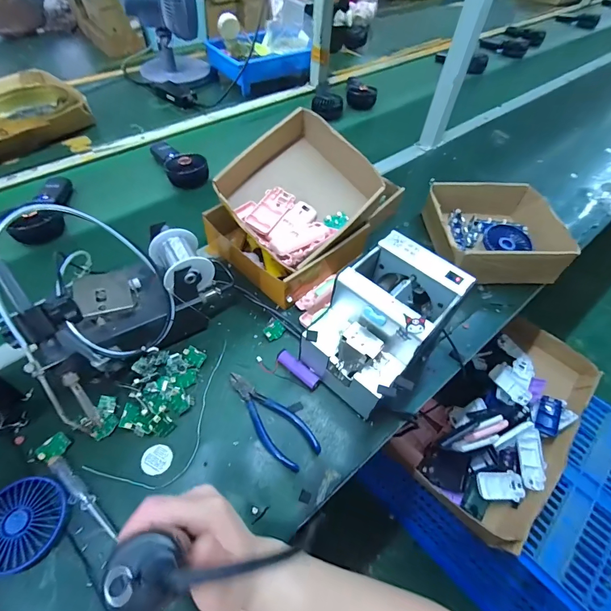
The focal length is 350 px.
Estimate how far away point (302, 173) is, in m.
0.538
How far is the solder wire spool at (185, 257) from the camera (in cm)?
46.6
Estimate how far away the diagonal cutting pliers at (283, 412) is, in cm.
45.1
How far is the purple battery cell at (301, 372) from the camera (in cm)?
49.2
